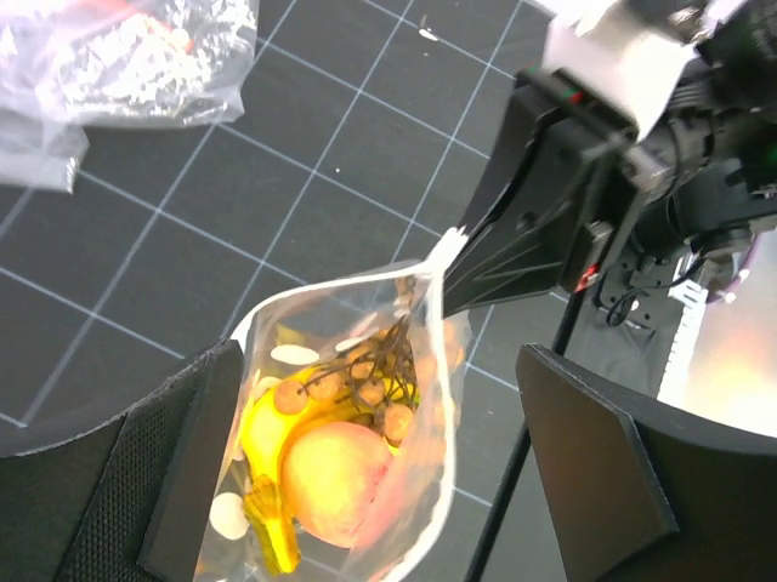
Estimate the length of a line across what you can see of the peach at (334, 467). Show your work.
Real size ≈ 6.9 cm
Edge pixels: (305, 529), (355, 425)
Apparent size = sqrt((355 - 305)^2 + (529 - 425)^2) = 115 px
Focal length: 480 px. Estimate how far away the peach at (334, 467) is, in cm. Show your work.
Distance from the camera = focal length * real size / apparent size = 480 * 6.9 / 115 = 28.8 cm
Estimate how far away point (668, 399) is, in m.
0.47
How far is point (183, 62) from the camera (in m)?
0.45
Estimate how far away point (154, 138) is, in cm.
45.2
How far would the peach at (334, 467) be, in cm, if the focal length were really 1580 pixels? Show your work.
Distance from the camera = focal length * real size / apparent size = 1580 * 6.9 / 115 = 94.8 cm
